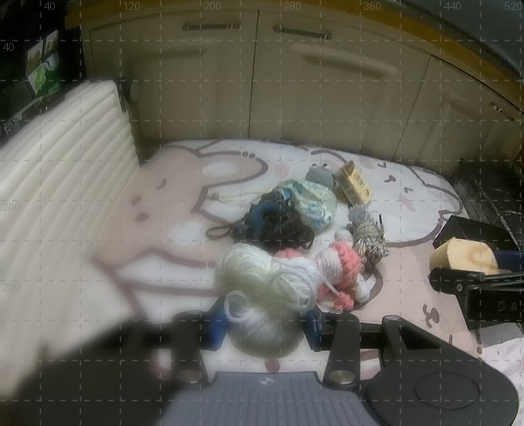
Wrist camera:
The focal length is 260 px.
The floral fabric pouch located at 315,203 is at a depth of 0.367 m.
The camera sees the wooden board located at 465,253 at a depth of 0.166 m.
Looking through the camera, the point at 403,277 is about 0.320 m away.
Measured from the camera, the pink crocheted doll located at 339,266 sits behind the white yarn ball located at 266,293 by 0.152 m.
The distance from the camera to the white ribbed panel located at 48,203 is 0.233 m.
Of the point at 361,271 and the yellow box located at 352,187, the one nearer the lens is the point at 361,271.
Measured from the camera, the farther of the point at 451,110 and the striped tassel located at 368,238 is the point at 451,110.
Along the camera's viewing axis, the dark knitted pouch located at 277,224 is 0.313 m out.
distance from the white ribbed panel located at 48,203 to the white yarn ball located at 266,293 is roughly 0.287 m
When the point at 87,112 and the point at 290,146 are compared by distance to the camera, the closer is the point at 87,112.
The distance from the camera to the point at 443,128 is 0.488 m.
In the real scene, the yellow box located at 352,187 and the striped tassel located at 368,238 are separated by 0.106 m, point to point.
